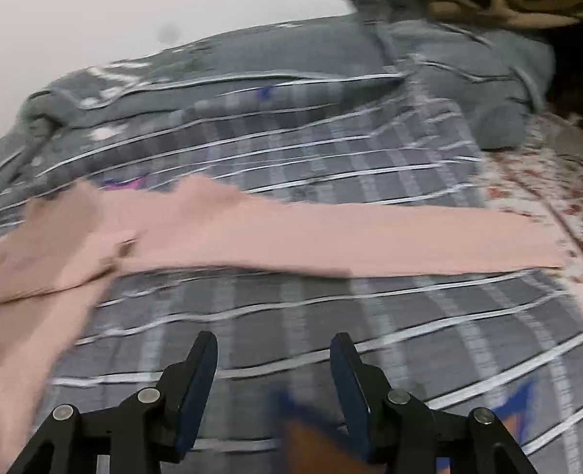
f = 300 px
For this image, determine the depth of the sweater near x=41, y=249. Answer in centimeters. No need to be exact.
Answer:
About 27 centimeters.
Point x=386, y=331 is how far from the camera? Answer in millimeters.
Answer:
About 137 millimeters.
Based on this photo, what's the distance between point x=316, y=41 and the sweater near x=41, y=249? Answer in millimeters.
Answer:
About 476 millimeters.
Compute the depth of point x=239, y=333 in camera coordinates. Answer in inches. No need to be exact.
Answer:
About 6 inches.
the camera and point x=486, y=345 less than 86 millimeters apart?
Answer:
No.
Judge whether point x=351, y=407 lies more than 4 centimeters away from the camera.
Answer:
Yes.
